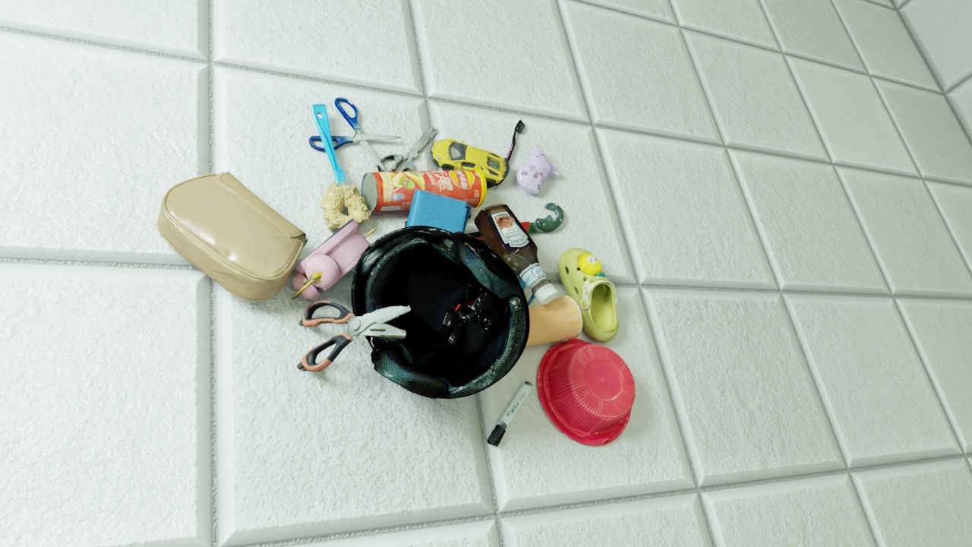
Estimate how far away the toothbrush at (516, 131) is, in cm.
140.4
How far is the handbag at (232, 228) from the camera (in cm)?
102.7
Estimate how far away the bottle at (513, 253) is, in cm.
119.8
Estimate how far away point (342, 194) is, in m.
1.159
